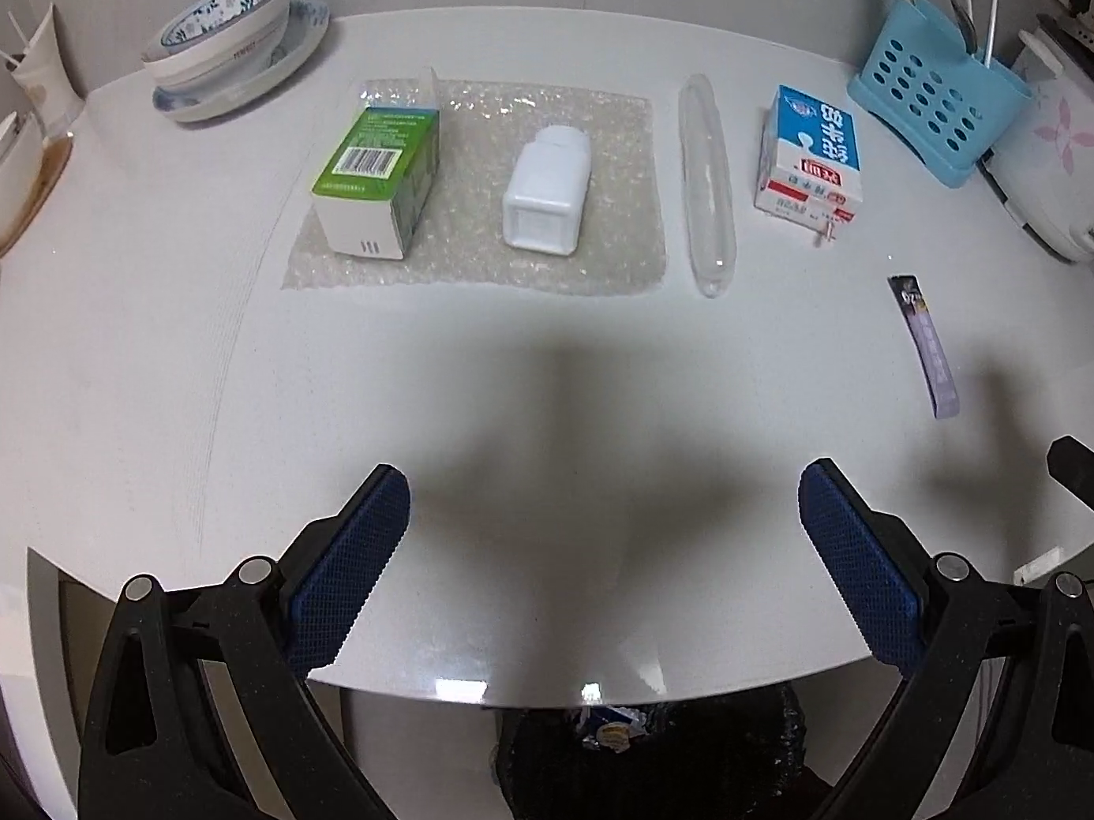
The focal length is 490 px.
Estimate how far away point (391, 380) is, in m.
0.23
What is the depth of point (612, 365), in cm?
24.6
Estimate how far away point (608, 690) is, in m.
0.17
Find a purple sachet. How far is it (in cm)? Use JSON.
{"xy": [927, 344], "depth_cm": 27.6}
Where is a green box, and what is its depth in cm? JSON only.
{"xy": [377, 175], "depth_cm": 21.4}
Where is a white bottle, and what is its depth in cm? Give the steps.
Location: (546, 186)
Endpoints: (509, 181), (586, 195)
Apparent span = √((586 - 509)² + (195 - 181)²) = 78 px
Physical span ≈ 3.9 cm
Distance = focal length · physical span / apparent span = 490 · 3.9 / 78 = 24.5 cm
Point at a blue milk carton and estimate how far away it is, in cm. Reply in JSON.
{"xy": [811, 156], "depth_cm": 28.7}
